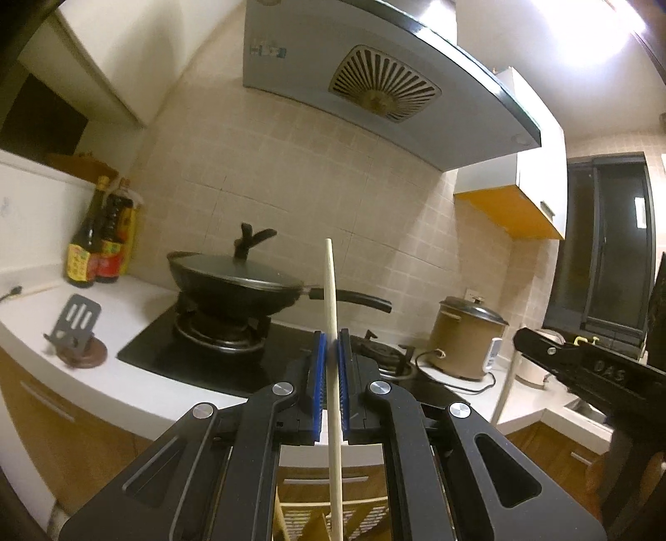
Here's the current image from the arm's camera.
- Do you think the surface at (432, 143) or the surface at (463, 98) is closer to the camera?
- the surface at (463, 98)
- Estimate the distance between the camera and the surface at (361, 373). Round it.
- 9 centimeters
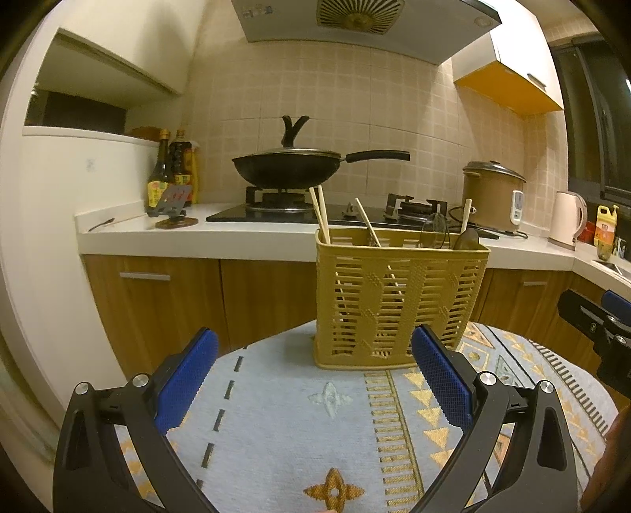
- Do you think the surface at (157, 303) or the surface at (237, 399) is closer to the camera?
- the surface at (237, 399)
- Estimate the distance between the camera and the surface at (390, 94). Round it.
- 83 centimeters
